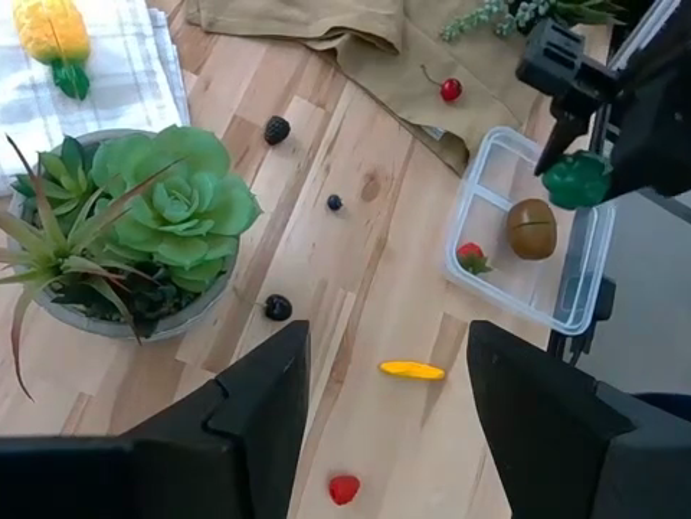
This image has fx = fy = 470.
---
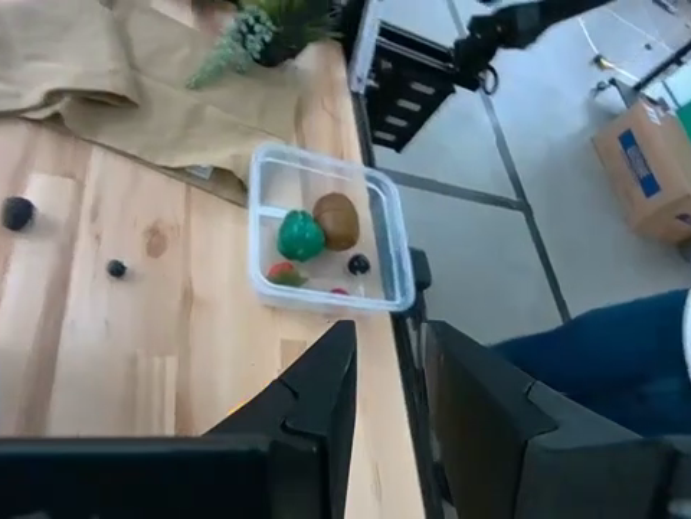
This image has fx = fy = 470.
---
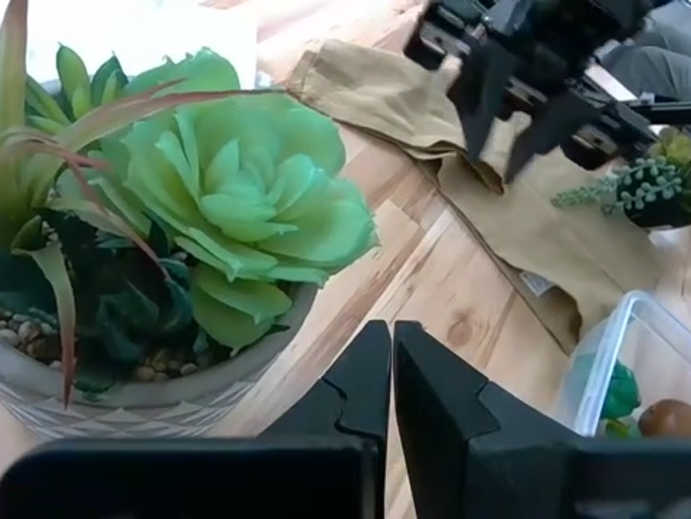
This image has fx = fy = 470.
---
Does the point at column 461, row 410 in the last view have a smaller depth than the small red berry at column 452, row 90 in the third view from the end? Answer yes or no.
yes

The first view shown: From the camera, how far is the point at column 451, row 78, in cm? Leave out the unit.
52.4

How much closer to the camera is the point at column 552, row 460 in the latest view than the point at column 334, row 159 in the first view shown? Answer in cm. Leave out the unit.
43.8

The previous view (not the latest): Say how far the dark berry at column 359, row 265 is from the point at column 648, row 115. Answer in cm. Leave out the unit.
304.3

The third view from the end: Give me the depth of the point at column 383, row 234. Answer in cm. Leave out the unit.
47.8

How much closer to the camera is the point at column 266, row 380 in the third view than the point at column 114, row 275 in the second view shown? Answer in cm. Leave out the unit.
13.3

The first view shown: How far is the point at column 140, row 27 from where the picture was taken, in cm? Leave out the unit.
42.0

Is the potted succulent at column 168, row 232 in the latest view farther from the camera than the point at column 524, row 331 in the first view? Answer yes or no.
no

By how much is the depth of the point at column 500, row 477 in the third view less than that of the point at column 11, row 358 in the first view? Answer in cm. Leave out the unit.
31.0

